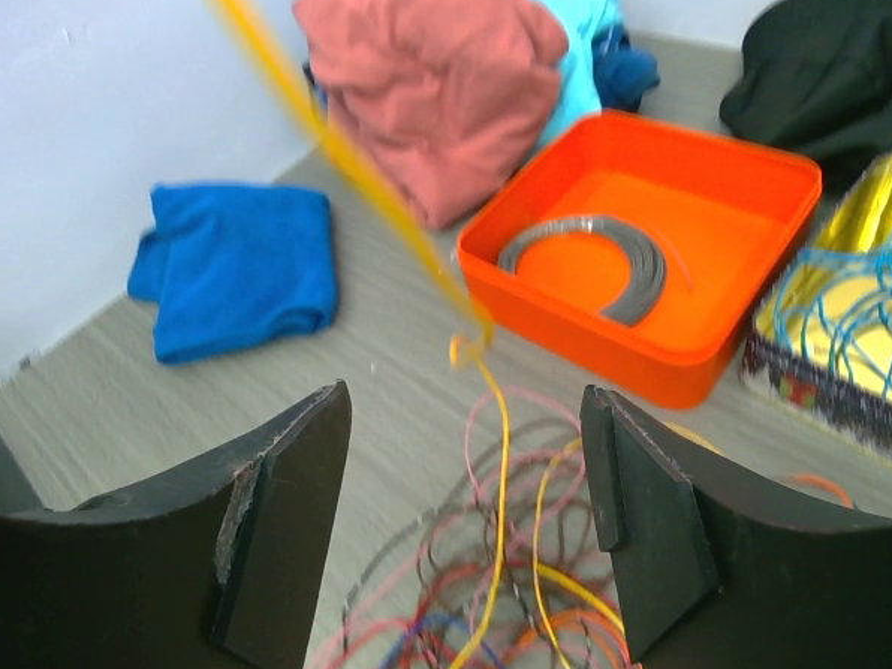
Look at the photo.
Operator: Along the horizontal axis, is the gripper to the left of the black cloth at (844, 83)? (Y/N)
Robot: Y
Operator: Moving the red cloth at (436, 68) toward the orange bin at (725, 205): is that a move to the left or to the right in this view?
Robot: right
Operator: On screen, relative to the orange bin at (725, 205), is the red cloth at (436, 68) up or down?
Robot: up
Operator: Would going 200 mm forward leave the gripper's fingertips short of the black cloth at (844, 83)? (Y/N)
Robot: Y
